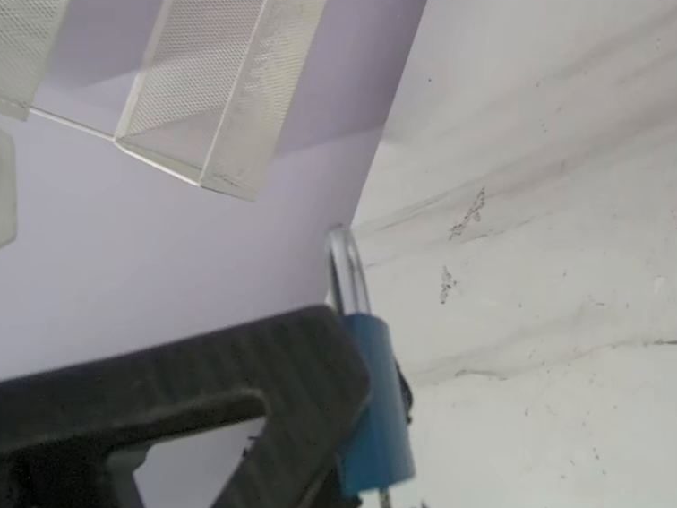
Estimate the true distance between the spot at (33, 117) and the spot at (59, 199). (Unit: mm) 68
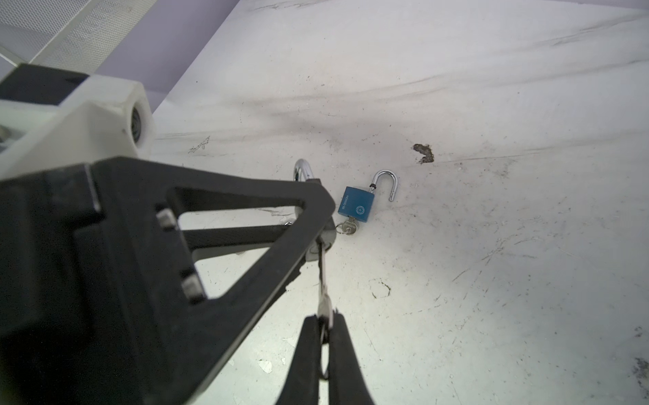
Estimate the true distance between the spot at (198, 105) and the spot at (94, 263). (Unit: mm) 481
